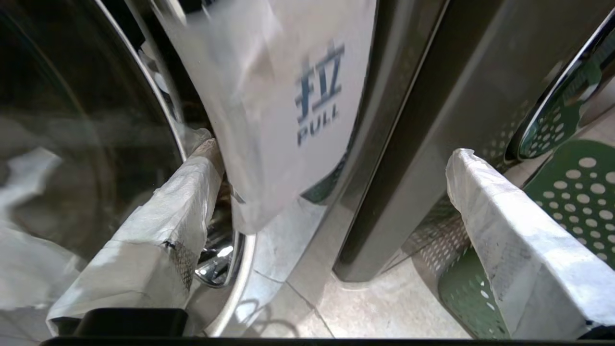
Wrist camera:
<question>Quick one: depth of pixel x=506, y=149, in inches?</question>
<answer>15.2</answer>
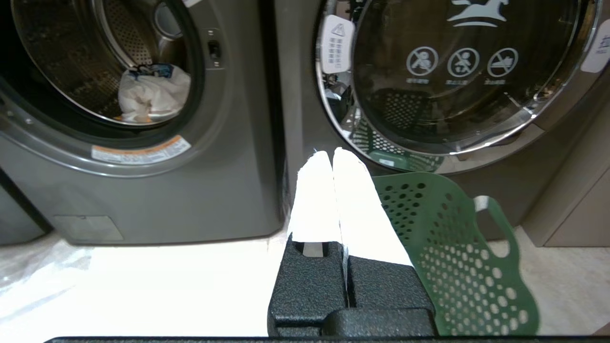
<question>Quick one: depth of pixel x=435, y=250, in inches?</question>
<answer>30.3</answer>
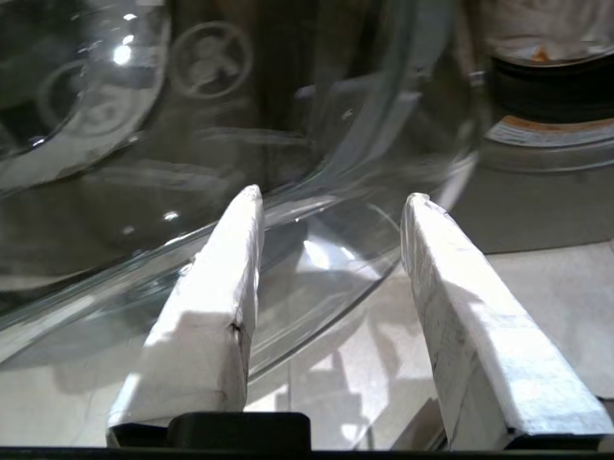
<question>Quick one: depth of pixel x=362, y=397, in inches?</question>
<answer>27.6</answer>
